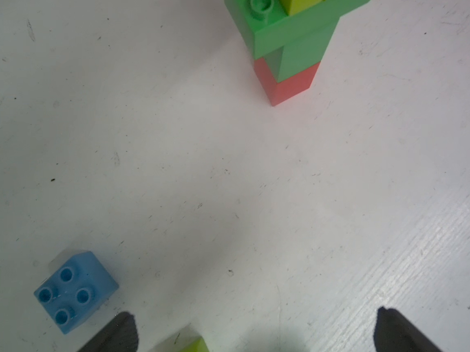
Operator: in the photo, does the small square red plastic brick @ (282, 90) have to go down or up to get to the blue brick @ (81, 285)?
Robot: down
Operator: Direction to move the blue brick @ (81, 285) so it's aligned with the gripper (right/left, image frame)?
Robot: right
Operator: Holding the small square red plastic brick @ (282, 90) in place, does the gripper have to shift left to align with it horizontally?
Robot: no
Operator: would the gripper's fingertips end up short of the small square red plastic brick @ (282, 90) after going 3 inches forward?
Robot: yes
